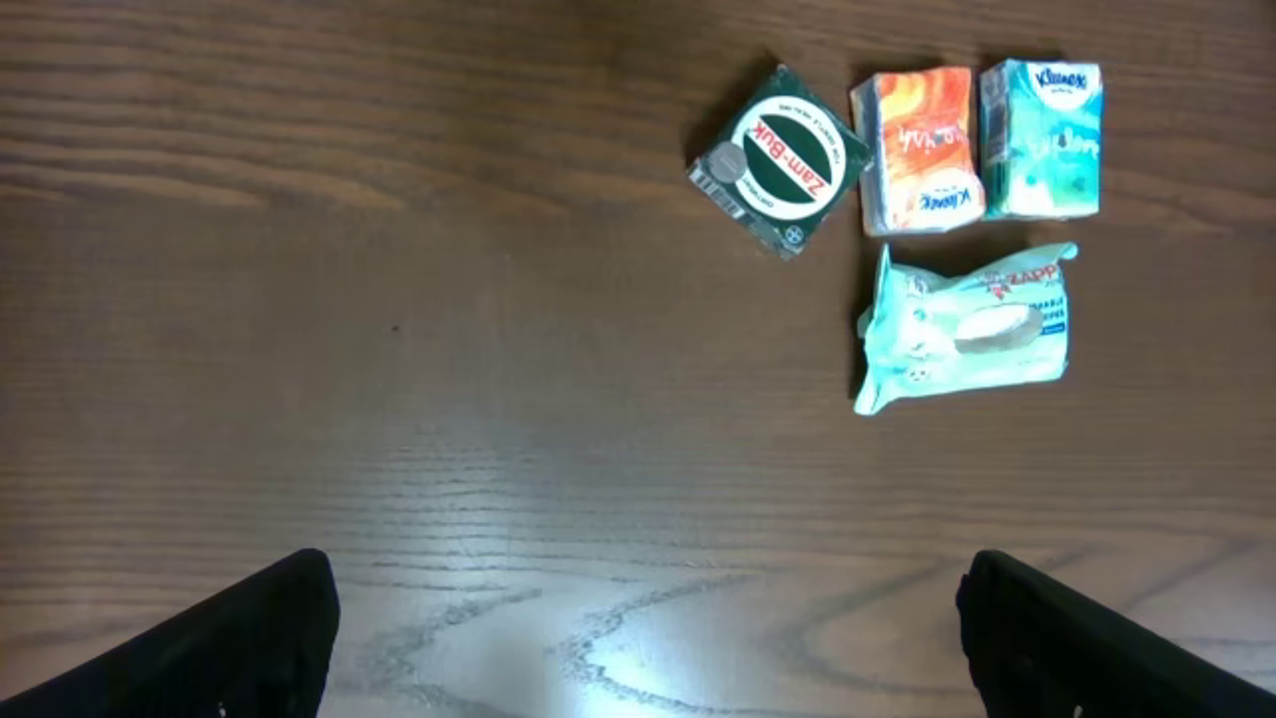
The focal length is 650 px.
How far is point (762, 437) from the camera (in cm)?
32.9
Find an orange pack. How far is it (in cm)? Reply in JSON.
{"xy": [924, 190], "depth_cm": 30.0}
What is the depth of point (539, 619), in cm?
31.7
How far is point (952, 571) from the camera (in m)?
0.350
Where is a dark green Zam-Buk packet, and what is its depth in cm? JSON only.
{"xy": [786, 160], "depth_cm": 29.7}
